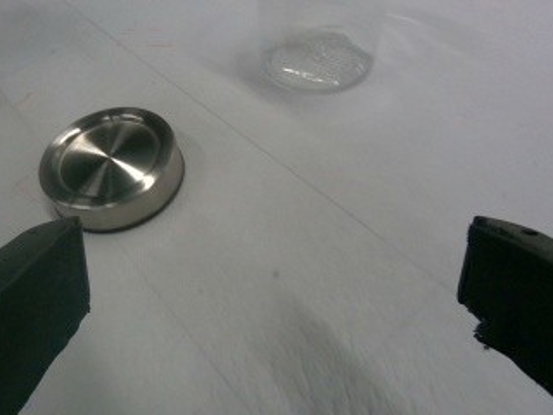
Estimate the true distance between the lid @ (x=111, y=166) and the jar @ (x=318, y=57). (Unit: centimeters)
16.0 centimeters

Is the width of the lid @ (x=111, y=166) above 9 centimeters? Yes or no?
No

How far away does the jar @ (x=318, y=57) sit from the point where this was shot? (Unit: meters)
0.256 meters

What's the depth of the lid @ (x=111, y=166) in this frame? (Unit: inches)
7.4 inches

